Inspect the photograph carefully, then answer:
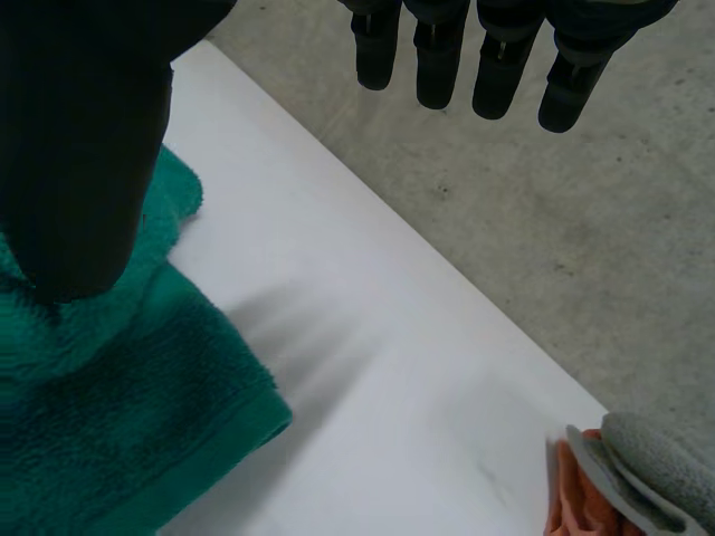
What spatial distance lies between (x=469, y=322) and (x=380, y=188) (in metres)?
0.273

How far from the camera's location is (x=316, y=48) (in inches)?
27.47

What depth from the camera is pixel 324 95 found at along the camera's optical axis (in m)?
0.710

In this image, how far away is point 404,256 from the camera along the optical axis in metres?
0.574

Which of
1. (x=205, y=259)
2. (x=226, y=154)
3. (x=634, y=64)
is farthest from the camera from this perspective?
(x=634, y=64)

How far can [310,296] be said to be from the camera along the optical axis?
348mm

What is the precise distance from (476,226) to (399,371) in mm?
380

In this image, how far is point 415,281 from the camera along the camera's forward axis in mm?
523

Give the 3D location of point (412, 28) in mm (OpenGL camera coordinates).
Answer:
(86, 344, -638)

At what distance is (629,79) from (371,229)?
38.4cm

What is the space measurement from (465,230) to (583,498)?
0.414 m

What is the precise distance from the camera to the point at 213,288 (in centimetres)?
28.2

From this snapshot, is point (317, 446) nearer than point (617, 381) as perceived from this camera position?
Yes

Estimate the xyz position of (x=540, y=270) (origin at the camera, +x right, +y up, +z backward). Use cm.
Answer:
(27.6, -1.0, -65.0)

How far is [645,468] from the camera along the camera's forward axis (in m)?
0.304

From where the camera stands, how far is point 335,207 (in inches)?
21.19

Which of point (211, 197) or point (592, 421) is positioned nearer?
point (211, 197)

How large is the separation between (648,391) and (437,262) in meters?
0.358

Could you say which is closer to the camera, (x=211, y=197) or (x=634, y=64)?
(x=211, y=197)

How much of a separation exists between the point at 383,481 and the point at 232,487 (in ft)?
0.317

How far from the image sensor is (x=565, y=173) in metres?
0.610

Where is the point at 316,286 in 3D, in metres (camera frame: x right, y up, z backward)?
(-0.031, -0.018, -0.367)

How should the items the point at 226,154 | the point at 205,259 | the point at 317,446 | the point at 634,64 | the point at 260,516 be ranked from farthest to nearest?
1. the point at 634,64
2. the point at 226,154
3. the point at 205,259
4. the point at 317,446
5. the point at 260,516
